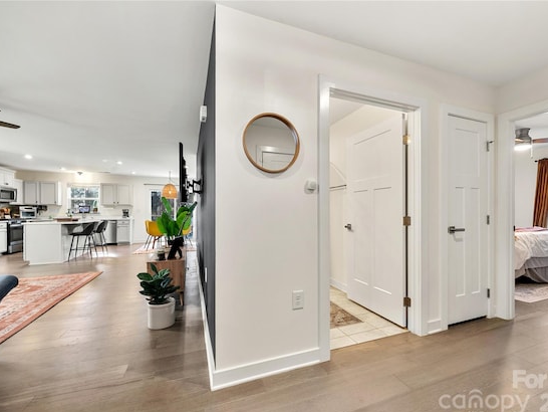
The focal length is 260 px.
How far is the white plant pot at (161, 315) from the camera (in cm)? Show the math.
Edge pixels: (168, 298), (168, 327)
Real size ~ 28.6 cm
Size in pixels = 327 - 298 = 29 px
Distance = focal length * real size / size in pixels = 260 * 28.6 / 29 = 256.4 cm
